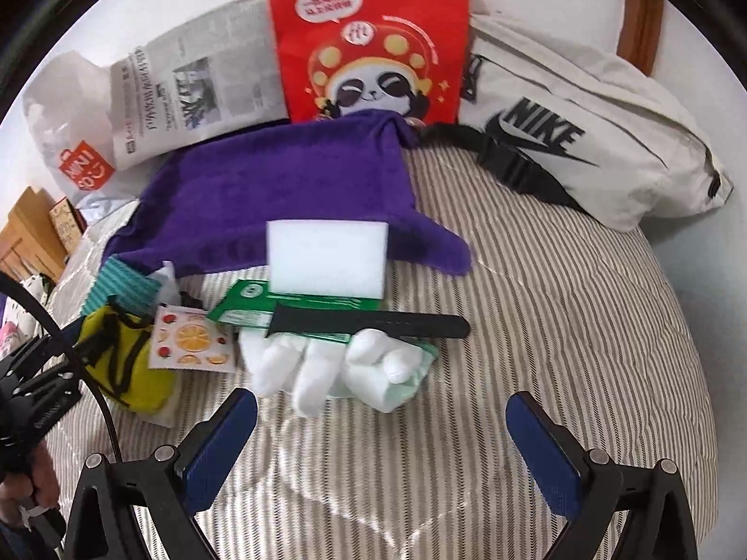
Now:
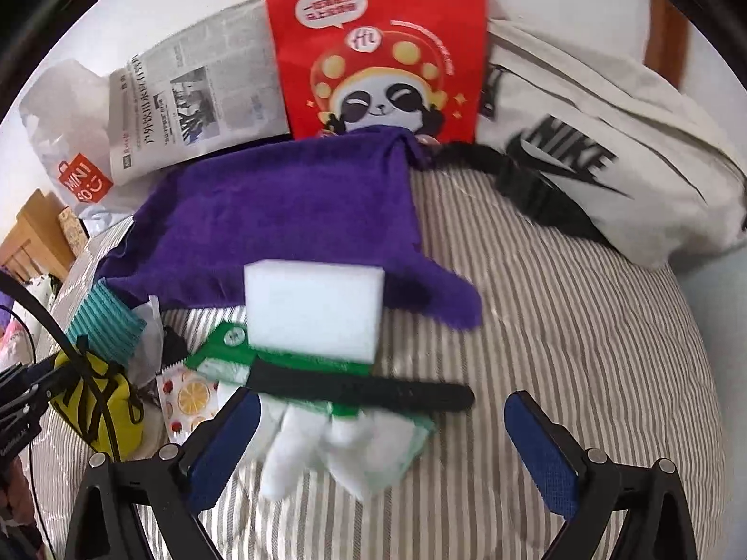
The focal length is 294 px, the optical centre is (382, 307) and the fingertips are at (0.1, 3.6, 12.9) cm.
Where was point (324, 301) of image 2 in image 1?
[338, 247]
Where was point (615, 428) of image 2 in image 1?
[597, 360]
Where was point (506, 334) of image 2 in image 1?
[493, 279]
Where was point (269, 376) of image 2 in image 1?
[290, 318]
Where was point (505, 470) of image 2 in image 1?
[503, 392]
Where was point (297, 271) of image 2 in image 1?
[314, 225]
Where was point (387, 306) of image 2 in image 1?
[389, 257]
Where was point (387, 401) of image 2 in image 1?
[395, 329]
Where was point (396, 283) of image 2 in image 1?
[397, 236]
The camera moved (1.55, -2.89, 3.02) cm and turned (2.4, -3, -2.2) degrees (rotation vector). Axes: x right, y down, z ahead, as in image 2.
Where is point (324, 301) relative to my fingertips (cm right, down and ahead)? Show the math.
Same point in image 1: (338, 247)
Lens distortion: small
Corrected for the turn = (338, 247) rotated by (-2.4, 3, 2.2) degrees = (356, 259)
Disparity in y = 259 - 301 = -42 px
Pixels from centre = 259 - 307 = -48 px
Depth = (focal length * move down - pixels from centre * move ahead) / disparity = (294 * (-2.89) - (-48) * 3.02) / (-42) = (-849.66 - (-144.96)) / (-42) = -704.7 / (-42) = 16.8 cm
Right of the camera = (x - centre x) * depth / focal length = (324 - 382) * 16.8 / 294 = -3.3 cm
Down from the camera = (y - centre y) * depth / focal length = (301 - 307) * 16.8 / 294 = -0.3 cm
Offset = (right, down, depth) - fingertips = (-3.3, -0.3, 16.8) - (0.1, 3.6, 12.9) = (-3.4, -3.9, 3.9) cm
Between the fingers? no
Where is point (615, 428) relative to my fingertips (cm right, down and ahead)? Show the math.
Same point in image 1: (597, 360)
Lens distortion: too large to triangulate
Depth: about 14.5 cm
Right of the camera: about 16.5 cm
Down from the camera: about 8.6 cm
Offset = (right, down, depth) - fingertips = (16.5, 8.6, 14.5) - (0.1, 3.6, 12.9) = (16.4, 5.0, 1.6) cm
Between the fingers? no
